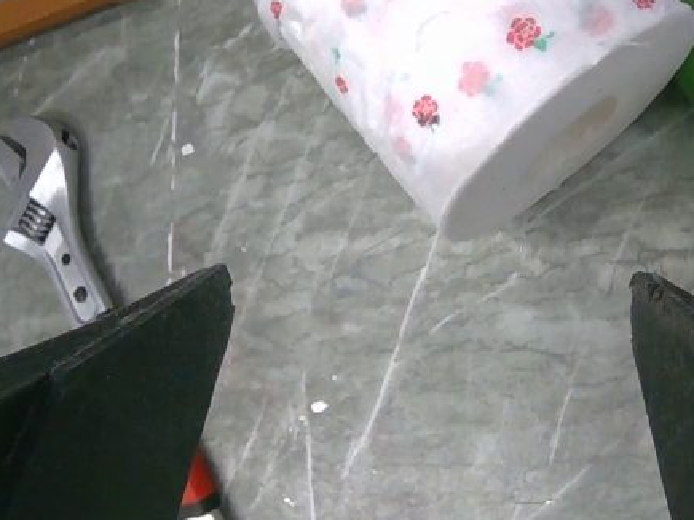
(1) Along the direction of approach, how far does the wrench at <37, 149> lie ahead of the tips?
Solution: 6.6 inches along the approach axis.
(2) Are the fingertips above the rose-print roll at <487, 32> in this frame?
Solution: No.
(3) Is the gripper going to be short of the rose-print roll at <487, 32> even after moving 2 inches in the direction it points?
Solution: Yes.
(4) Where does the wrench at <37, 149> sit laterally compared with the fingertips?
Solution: Probably 8.3 inches to the left.
